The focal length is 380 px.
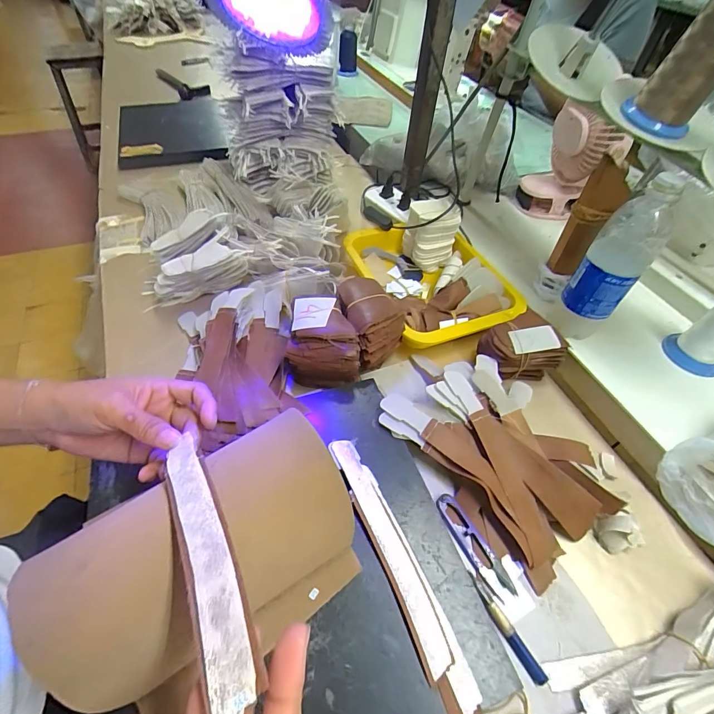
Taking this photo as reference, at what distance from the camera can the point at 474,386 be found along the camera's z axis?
0.43 meters

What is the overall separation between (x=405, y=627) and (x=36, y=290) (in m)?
1.87

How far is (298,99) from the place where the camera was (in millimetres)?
611

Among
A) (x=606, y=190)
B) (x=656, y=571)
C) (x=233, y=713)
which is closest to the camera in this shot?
(x=233, y=713)

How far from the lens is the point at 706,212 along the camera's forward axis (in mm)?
534

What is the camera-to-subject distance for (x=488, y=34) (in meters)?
1.01

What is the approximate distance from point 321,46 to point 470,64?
1.09 m

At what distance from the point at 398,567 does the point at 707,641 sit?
0.831 feet

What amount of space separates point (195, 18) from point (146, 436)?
178.8 centimetres

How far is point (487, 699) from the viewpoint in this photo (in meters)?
0.28

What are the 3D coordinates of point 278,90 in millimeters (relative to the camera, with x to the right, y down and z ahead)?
(-125, -427, 605)

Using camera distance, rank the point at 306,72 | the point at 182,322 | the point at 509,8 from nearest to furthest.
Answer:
1. the point at 182,322
2. the point at 306,72
3. the point at 509,8

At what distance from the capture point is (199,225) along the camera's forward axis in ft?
1.81

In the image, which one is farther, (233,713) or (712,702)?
(712,702)

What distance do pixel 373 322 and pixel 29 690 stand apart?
40.6cm

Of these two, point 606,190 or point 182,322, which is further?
point 182,322

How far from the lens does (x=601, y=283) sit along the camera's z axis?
17.02 inches

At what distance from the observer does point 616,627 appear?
32.7 centimetres

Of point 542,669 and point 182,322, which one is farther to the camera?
point 182,322

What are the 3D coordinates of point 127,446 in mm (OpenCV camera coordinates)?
(-190, 74, 313)

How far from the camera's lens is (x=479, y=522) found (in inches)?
14.58

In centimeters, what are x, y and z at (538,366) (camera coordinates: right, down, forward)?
(22.5, 1.2, 46.7)

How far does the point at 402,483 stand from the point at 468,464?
0.227 ft
